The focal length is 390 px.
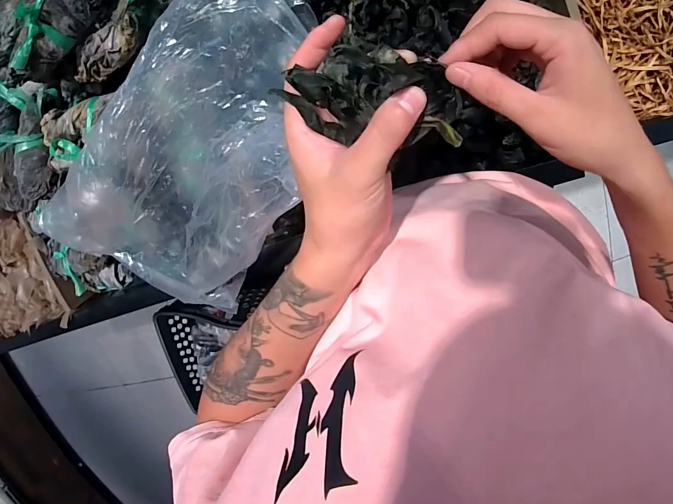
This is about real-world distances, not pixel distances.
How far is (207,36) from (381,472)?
305mm

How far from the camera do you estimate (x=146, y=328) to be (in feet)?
5.731

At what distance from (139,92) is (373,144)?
0.213m

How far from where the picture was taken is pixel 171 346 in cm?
105.8

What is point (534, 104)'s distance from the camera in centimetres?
16.8

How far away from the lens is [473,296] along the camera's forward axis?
225mm

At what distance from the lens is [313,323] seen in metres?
0.283

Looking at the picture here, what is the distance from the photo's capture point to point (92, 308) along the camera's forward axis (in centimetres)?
54.8

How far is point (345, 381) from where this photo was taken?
0.703ft

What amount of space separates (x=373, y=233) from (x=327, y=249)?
3.0cm

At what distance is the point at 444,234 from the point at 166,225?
299 millimetres

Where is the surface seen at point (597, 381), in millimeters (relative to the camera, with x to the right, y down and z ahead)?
(117, 61, 142)

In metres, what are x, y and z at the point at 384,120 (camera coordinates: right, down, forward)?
(0.024, -0.069, 0.194)

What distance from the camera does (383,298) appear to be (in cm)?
26.4

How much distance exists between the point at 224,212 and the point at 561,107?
27.8cm

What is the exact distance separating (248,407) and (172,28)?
318 millimetres

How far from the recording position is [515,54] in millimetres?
214

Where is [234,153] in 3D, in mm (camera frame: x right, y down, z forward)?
(-87, -81, 314)
